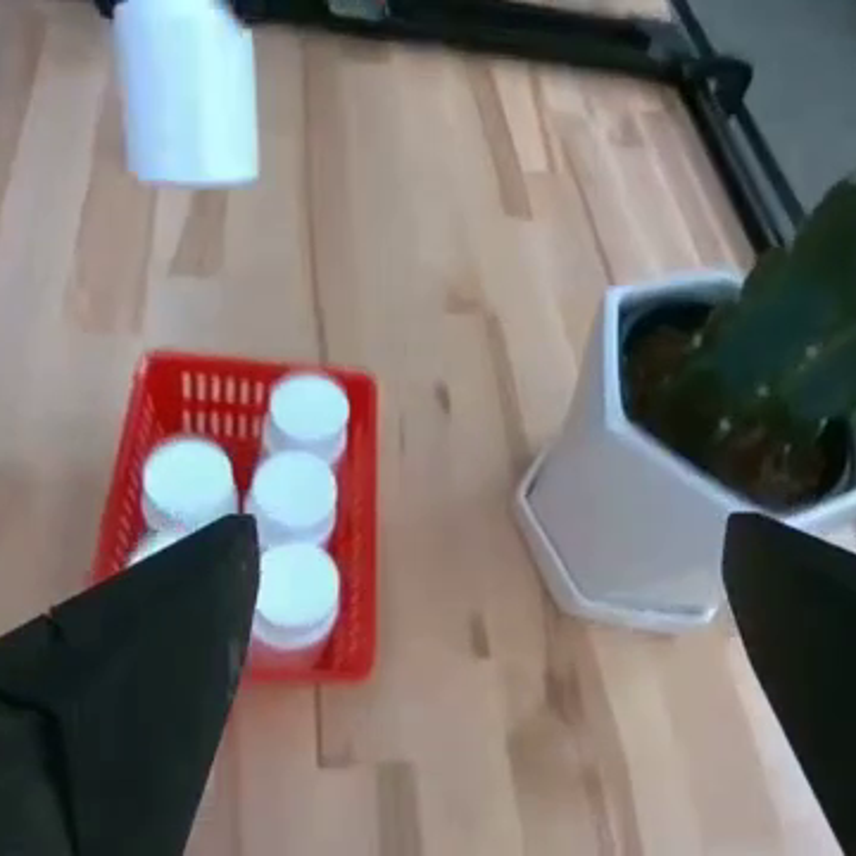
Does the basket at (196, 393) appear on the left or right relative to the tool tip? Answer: Left.
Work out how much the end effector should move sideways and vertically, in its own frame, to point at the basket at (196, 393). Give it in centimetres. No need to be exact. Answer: 13 centimetres to the left / 6 centimetres down.
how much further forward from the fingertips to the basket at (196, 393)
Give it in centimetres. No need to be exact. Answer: 26 centimetres.
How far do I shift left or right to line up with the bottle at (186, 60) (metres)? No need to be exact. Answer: 0.08 metres to the left.
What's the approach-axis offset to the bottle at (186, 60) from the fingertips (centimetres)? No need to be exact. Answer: 14 centimetres.
